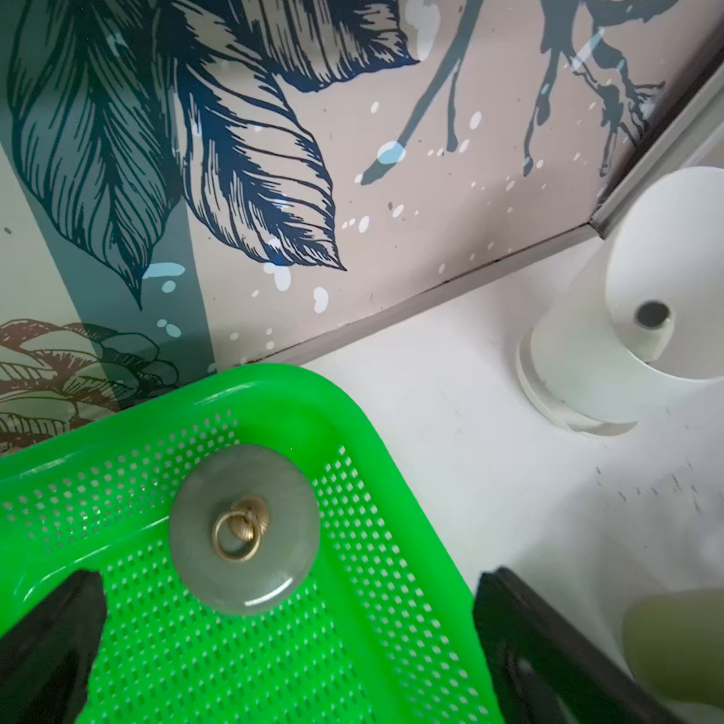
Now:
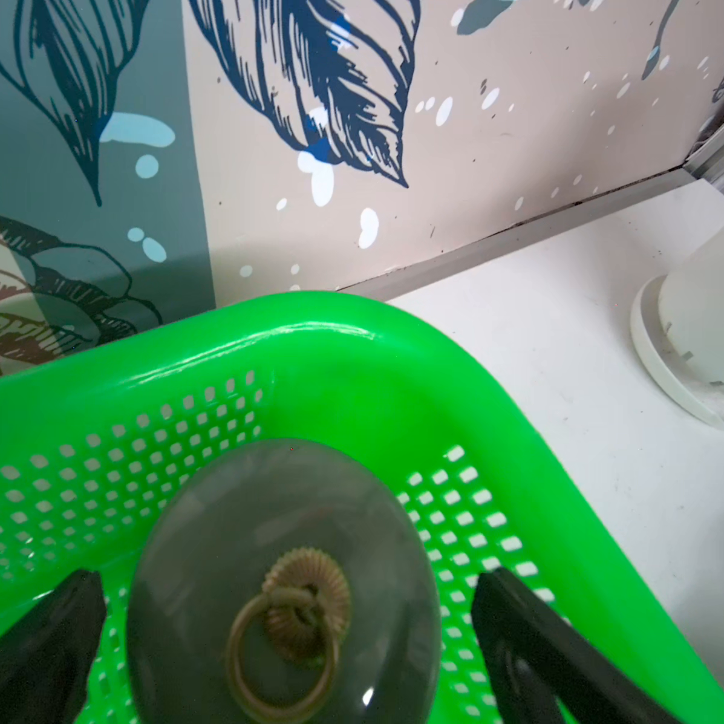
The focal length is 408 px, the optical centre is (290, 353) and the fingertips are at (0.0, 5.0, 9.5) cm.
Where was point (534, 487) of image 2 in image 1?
[375, 466]
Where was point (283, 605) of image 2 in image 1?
[238, 517]
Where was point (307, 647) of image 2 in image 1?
[249, 533]
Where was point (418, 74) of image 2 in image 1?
[339, 209]
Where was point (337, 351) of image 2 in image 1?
[276, 395]
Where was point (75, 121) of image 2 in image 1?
[130, 272]
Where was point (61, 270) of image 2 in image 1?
[117, 348]
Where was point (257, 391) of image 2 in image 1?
[234, 419]
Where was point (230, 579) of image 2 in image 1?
[215, 507]
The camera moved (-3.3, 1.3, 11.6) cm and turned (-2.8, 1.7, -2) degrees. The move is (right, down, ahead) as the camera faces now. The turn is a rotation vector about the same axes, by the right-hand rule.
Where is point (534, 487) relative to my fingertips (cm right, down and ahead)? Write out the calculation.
Same point in image 1: (375, 466)
Lens distortion: small
Corrected for the turn = (375, 466) rotated by (2.8, -1.7, 2) degrees = (358, 447)
Disparity in x = 358 - 534 = -176 px
Pixels from centre = 358 - 290 = 68 px
Depth = (focal length · move right - pixels from centre · move ahead) / disparity = (408 · (-3.3) - 68 · 11.6) / (-176) = (-1346.4 - 788.8) / (-176) = -2135.2 / (-176) = 12.1 cm
Right of the camera ≈ 7.2 cm
Down from the camera ≈ 3.8 cm
From the fingertips = (right, down, depth) - fingertips = (7.2, 3.8, 12.1) - (0.0, 5.0, 9.5) = (7.2, -1.2, 2.6) cm
Between the fingers? no
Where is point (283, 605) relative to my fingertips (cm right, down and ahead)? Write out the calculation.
Same point in image 1: (238, 517)
Lens distortion: small
Corrected for the turn = (238, 517) rotated by (2.8, -1.7, 2) degrees = (221, 493)
Disparity in y = 493 - 605 = -112 px
Pixels from centre = 493 - 353 = 140 px
Depth = (focal length · move down - pixels from centre · move ahead) / disparity = (408 · 1.3 - 140 · 11.6) / (-112) = (530.4 - 1624) / (-112) = -1093.6 / (-112) = 9.8 cm
Right of the camera ≈ -0.2 cm
Down from the camera ≈ 5.6 cm
From the fingertips = (right, down, depth) - fingertips = (-0.2, 5.6, 9.8) - (0.0, 5.0, 9.5) = (-0.2, 0.6, 0.3) cm
Between the fingers? yes
